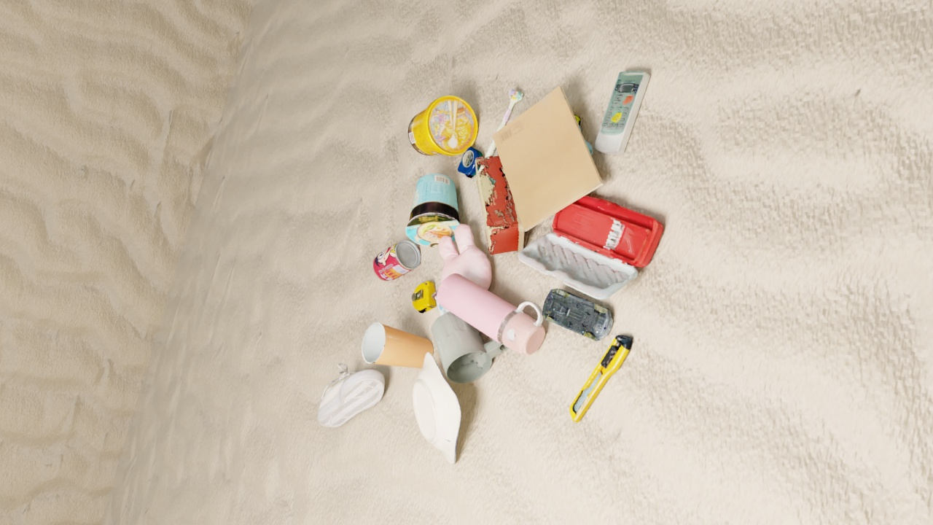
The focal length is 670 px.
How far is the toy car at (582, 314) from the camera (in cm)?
101.7
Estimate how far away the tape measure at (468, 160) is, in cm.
133.4
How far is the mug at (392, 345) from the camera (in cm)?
127.9
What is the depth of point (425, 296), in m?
1.330
